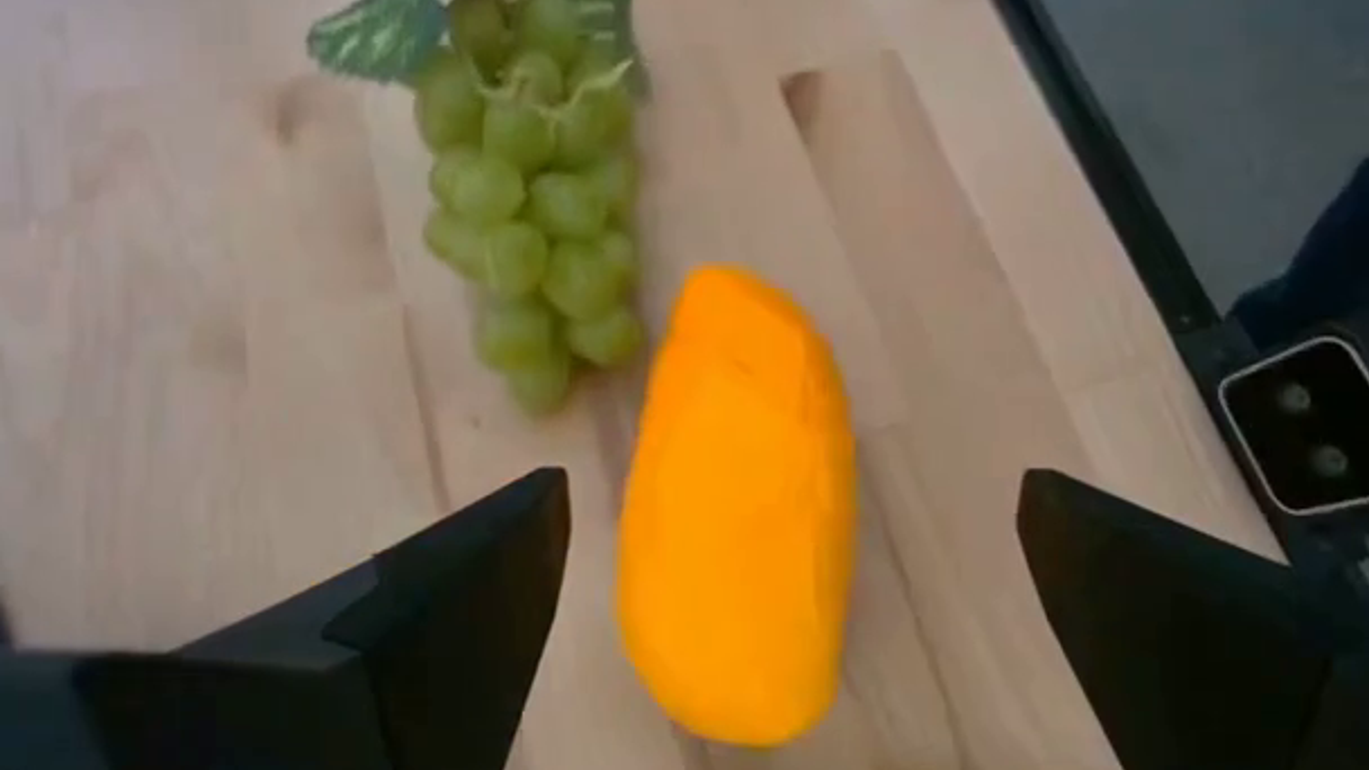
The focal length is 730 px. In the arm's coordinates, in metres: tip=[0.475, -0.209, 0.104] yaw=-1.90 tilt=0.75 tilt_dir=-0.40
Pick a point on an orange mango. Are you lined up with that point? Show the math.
Orange mango: at (741, 539)
Where the gripper would land if lowered straight down: (759, 565)
Offset right in the image ≈ -0.004 m
Offset up in the image ≈ 0.006 m
Image right, in the arm's axes = (cos(yaw), sin(yaw)) = (cos(-1.90), sin(-1.90)) = (-0.323, -0.946)
Image up, in the arm's axes = (-sin(yaw), cos(yaw)) = (0.946, -0.323)
Move = offset right × image right + offset up × image up = -0.004 × (-0.323, -0.946) + 0.006 × (0.946, -0.323) = (0.007, 0.002) m
New position = tip + move = (0.475, -0.209) + (0.007, 0.002) = (0.482, -0.207) m
Distance to move = √(0.007² + 0.002²) = 0.007 m
Lined up (within 0.02 m)? 0.007 < 0.02, so yes
